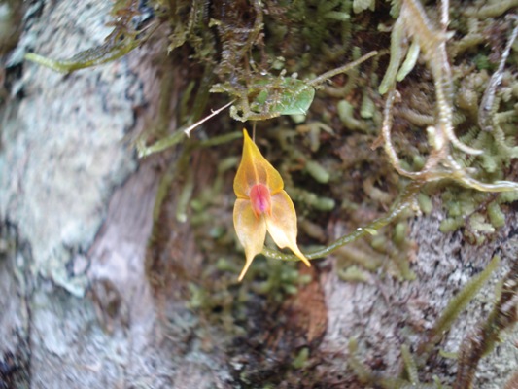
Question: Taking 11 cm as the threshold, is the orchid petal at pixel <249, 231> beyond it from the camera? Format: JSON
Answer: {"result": false}

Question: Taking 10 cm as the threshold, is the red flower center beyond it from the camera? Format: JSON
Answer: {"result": false}

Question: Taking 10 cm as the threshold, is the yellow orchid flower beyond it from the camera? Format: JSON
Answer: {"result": false}

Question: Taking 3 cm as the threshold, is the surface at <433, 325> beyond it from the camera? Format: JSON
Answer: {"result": true}

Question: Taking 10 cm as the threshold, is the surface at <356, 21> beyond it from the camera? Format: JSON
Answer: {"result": false}

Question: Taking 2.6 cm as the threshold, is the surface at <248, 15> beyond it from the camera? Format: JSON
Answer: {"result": true}

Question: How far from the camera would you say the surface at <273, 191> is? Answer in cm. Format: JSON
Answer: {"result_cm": 6.2}

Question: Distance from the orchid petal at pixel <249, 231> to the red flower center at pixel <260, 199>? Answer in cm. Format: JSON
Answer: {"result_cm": 0.3}

